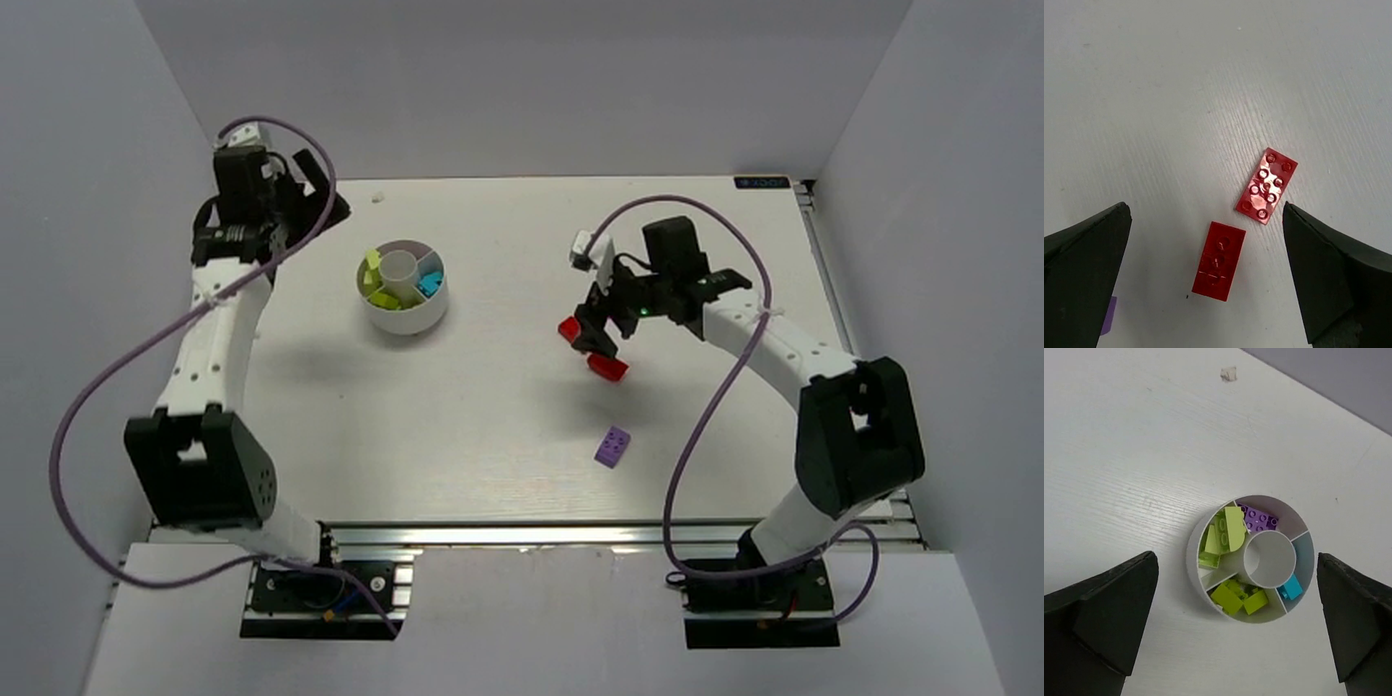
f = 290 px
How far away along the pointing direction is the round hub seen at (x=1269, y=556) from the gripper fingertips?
10.0 cm in the pointing direction.
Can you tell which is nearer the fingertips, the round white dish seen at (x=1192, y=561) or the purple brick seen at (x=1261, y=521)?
I'd say the round white dish.
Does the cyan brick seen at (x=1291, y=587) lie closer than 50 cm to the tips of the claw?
yes
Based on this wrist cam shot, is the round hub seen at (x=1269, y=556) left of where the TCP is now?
no
